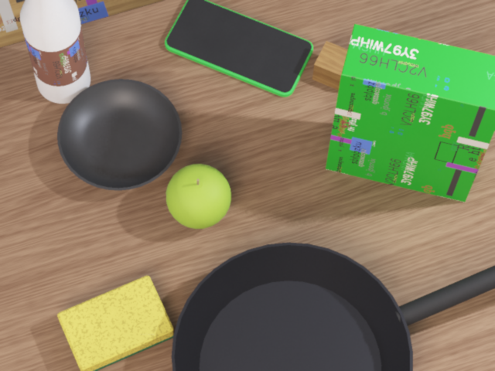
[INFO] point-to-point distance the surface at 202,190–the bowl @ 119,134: 0.5 feet
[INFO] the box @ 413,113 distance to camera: 4.3 feet
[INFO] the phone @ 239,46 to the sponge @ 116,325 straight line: 1.2 feet
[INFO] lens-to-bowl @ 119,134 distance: 4.8 feet
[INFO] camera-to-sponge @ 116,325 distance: 4.5 feet
